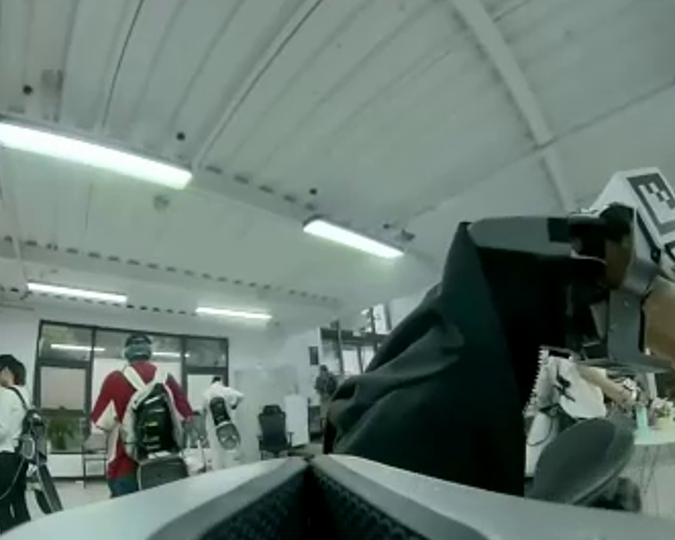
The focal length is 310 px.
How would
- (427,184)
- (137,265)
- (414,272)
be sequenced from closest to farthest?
(427,184) < (137,265) < (414,272)

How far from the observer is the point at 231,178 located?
7.862ft

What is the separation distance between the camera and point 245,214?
2935 mm

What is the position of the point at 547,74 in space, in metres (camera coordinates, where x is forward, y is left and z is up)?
(1.733, -1.429, 1.342)

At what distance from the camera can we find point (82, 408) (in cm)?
356.3

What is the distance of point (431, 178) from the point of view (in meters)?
2.77

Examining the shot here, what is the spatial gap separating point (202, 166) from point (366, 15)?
5.058 ft

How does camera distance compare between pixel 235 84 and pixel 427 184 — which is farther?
pixel 427 184

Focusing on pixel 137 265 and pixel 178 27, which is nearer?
pixel 178 27

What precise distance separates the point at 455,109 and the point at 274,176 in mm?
1479

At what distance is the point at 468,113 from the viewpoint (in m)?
2.08

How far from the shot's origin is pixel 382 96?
1.91 metres

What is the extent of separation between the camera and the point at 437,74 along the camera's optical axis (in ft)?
5.80

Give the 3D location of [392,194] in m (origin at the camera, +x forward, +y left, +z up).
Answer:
(2.946, -0.531, 0.729)

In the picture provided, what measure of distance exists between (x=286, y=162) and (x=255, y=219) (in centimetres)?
84.8

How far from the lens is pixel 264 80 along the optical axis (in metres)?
1.68

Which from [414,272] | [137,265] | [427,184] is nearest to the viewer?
[427,184]

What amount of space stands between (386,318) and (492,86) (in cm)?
388.6

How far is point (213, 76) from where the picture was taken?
5.179 feet

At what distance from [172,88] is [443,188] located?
7.964 feet

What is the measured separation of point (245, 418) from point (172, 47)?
553.3 cm

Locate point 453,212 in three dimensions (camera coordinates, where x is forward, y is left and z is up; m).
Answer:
(3.306, -1.274, 0.635)

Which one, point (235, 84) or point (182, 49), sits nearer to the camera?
point (182, 49)
